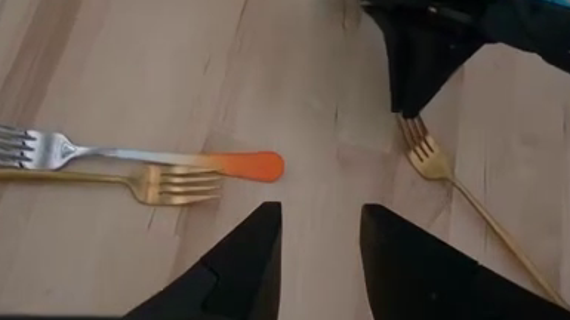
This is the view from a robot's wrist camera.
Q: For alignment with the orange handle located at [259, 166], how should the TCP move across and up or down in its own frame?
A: It's 0.028 meters left and 0.071 meters down.
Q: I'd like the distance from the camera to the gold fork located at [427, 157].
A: 0.360 meters or so.
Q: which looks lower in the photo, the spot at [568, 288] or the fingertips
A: In the photo, the spot at [568, 288] appears lower than the fingertips.
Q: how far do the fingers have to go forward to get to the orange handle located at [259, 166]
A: Close to 0.212 meters.
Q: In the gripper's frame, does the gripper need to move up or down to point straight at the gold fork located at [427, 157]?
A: You'd move down.
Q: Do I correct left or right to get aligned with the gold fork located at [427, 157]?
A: Right.
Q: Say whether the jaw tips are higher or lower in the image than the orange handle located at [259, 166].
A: The jaw tips are lower in the image.
